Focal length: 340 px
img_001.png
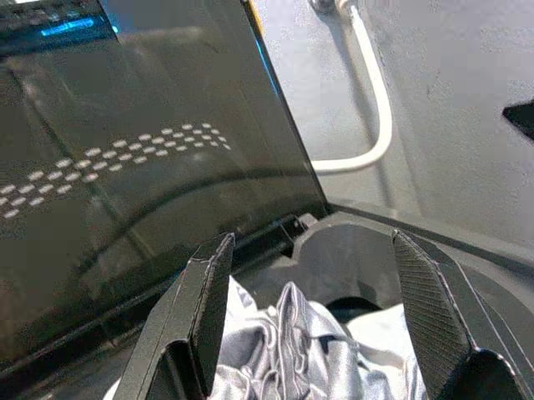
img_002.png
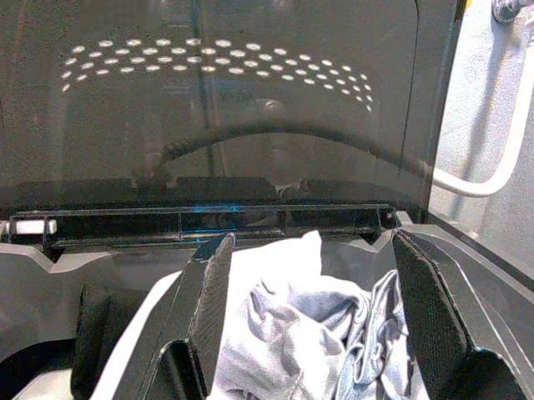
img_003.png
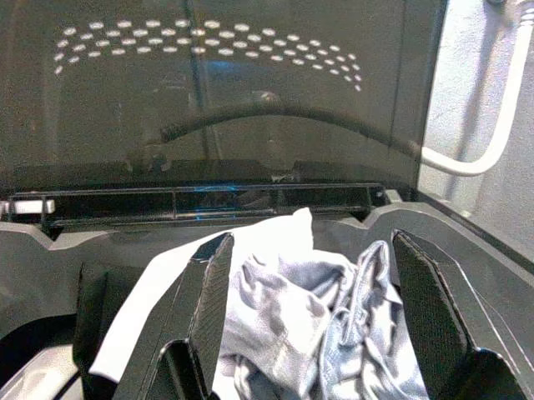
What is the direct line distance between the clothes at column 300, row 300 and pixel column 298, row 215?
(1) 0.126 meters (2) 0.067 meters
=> (1) 0.126 meters
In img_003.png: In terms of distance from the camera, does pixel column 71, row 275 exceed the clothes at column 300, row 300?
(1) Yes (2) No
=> (1) Yes
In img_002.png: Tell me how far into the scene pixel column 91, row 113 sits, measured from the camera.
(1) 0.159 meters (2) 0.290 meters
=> (2) 0.290 meters
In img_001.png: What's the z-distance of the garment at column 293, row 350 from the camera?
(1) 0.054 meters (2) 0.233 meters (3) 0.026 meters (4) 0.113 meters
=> (2) 0.233 meters
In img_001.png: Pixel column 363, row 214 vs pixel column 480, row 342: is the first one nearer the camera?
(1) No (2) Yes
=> (1) No
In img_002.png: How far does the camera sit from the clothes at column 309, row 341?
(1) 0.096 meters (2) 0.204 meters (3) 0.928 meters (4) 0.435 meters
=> (2) 0.204 meters
